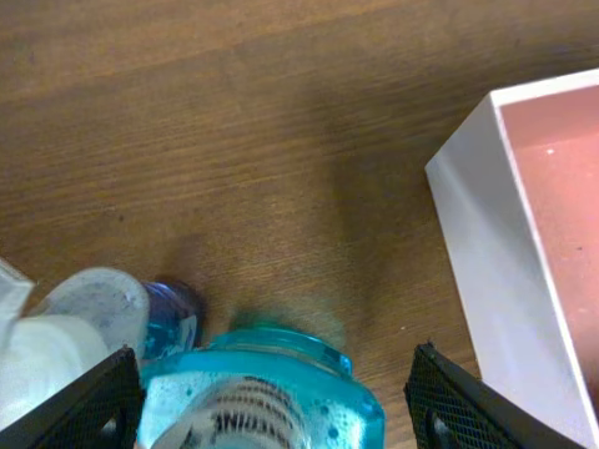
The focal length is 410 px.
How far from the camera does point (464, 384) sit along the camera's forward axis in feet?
0.243

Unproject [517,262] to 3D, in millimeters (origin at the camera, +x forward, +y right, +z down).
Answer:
(172, 90, 16)

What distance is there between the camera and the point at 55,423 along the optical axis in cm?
6.0

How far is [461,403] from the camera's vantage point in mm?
71

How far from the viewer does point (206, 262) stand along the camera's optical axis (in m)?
0.254

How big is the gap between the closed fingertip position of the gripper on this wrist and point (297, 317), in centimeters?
15.2

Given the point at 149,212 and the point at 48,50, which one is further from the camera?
the point at 48,50

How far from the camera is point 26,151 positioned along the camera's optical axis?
274 mm

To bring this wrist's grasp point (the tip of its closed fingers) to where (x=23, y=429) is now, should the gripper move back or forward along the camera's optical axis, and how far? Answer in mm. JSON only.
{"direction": "back", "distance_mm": 38}

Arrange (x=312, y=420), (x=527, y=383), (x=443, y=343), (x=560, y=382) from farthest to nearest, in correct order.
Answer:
(x=443, y=343) → (x=527, y=383) → (x=560, y=382) → (x=312, y=420)

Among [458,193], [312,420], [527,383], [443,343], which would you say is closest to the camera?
[312,420]

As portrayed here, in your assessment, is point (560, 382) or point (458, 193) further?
point (458, 193)

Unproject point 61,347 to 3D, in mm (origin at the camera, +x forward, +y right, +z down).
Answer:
(124, -76, 39)

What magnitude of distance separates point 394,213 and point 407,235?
0.050 feet

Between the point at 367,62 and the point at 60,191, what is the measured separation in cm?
22.8

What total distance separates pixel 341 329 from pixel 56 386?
0.160 m

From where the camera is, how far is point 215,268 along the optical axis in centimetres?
25.3

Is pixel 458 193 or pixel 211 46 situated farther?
pixel 211 46

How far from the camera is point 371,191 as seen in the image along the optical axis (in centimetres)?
26.0

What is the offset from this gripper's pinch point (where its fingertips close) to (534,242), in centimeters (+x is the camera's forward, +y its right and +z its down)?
(6.3, 9.5, -2.7)

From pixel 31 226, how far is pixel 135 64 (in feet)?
0.442

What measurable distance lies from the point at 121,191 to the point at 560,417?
0.863 ft

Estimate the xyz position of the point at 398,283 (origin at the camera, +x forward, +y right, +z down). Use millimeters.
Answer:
(248, 59, 36)

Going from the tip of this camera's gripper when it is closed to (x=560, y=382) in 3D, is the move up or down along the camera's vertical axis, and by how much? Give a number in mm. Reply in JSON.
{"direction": "down", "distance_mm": 26}

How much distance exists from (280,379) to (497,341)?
0.139m

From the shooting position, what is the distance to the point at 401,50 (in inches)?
11.06

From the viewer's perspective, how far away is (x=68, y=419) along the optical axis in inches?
2.44
